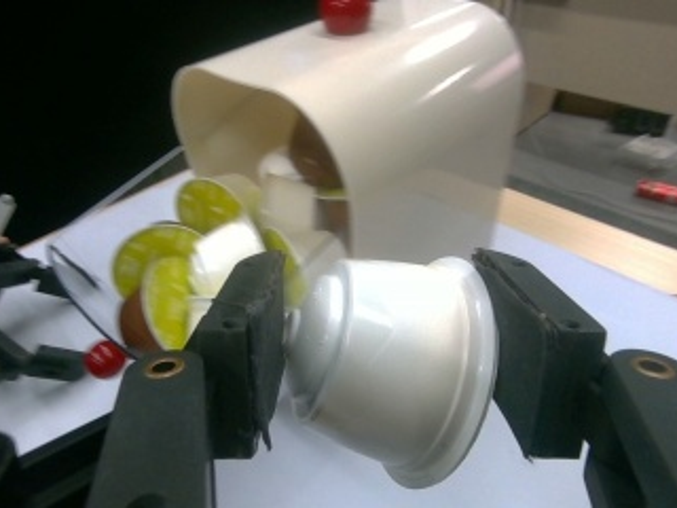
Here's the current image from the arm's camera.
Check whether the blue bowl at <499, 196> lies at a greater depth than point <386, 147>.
blue bowl not visible
camera to the white capsule at <396, 358> distance pls
(in centimeters)
about 8.2 centimetres
Please determine how far apart point <483, 85> and point <62, 242> are. (in centimeters)
about 42.6 centimetres
So how far away from us is point <614, 248> in this picture? (in centimeters)
about 44.6 centimetres
